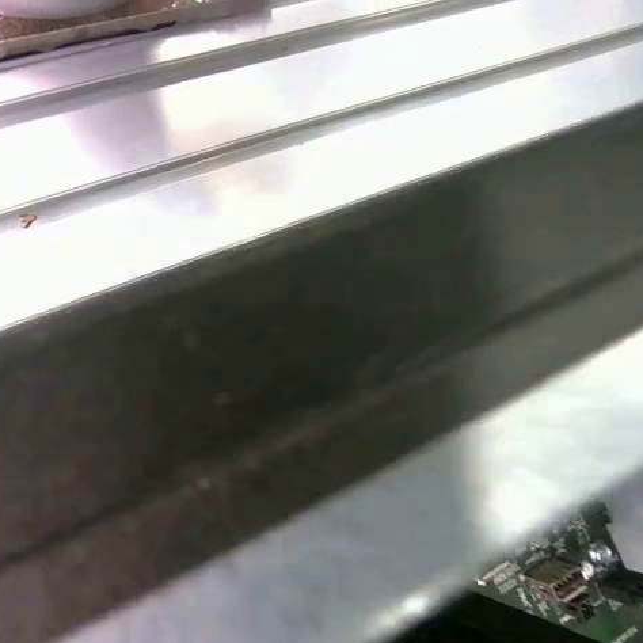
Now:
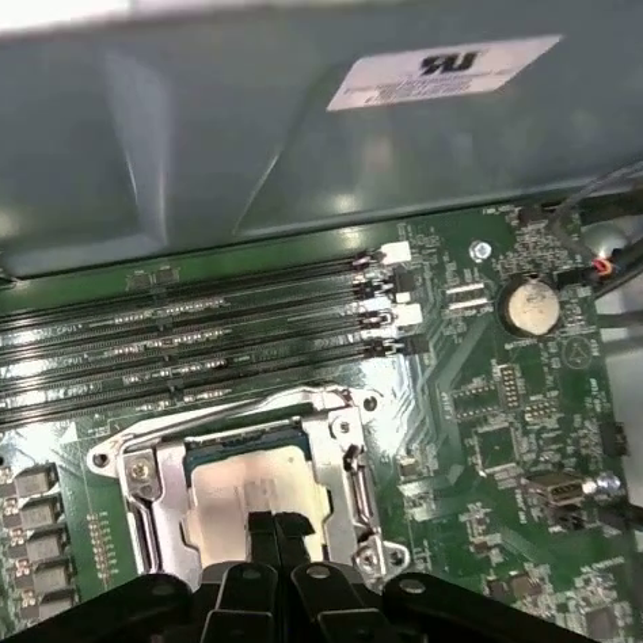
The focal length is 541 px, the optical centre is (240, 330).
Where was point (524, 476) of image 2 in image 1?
[521, 573]
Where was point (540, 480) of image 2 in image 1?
[539, 576]
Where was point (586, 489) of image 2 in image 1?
[586, 574]
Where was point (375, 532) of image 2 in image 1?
out of view
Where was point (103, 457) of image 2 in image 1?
out of view
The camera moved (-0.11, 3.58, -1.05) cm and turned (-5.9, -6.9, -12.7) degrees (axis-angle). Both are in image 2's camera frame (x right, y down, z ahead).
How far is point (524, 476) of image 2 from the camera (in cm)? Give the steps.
In image 1: (521, 573)
Lens distortion: small
With the camera's turn undone = (521, 573) rotated by (5.9, 6.9, 12.7) degrees = (536, 585)
Parallax in y = 585 − 476 = 109 px
Pixels from centre = 585 − 330 = 255 px
Depth = (focal length × move down − pixels from centre × move ahead) / parallax = (541 × 3.58 − 255 × (-1.05)) / 109 = (1936.78 − (-267.75)) / 109 = 2204.53 / 109 = 20.2 cm
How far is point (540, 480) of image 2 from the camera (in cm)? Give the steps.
In image 1: (539, 576)
Lens distortion: small
With the camera's turn undone = (539, 576) rotated by (5.9, 6.9, 12.7) degrees = (554, 593)
Parallax in y = 593 − 480 = 113 px
Pixels from centre = 593 − 330 = 263 px
Depth = (focal length × move down − pixels from centre × move ahead) / parallax = (541 × 3.58 − 263 × (-1.05)) / 113 = (1936.78 − (-276.15)) / 113 = 2212.93 / 113 = 19.6 cm
